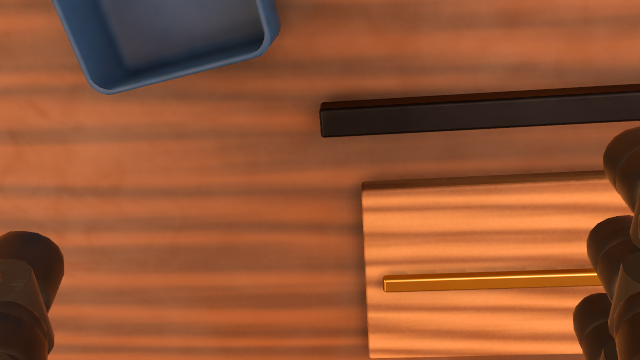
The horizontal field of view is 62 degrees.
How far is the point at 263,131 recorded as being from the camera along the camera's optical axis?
0.969ft

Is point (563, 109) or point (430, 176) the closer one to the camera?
point (563, 109)

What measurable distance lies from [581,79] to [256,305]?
0.764 feet

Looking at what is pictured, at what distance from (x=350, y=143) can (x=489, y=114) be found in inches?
2.96

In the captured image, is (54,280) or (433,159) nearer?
(54,280)

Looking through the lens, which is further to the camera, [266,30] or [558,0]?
[558,0]

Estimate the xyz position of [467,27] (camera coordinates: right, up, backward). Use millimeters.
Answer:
(75, 77, -267)

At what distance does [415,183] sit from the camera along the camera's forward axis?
0.968 ft

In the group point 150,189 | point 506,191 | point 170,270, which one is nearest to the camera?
point 506,191

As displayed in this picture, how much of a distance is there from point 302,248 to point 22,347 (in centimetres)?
23.1

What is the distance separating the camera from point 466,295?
0.316 metres

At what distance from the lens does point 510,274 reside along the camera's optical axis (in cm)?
30.3

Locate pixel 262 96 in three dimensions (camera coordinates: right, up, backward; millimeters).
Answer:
(-31, 45, -287)

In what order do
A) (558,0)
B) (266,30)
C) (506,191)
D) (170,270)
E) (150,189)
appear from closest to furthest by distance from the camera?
1. (266,30)
2. (558,0)
3. (506,191)
4. (150,189)
5. (170,270)

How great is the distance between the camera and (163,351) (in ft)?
1.194

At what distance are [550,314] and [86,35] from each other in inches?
11.74

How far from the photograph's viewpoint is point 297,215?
0.316m

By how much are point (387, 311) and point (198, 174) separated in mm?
141

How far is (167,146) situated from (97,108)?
0.043 meters

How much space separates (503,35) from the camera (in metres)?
0.268

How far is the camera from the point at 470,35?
0.269 metres

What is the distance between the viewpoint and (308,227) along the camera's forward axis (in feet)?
1.046

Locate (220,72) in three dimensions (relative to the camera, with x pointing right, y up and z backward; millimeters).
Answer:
(-53, 58, -283)
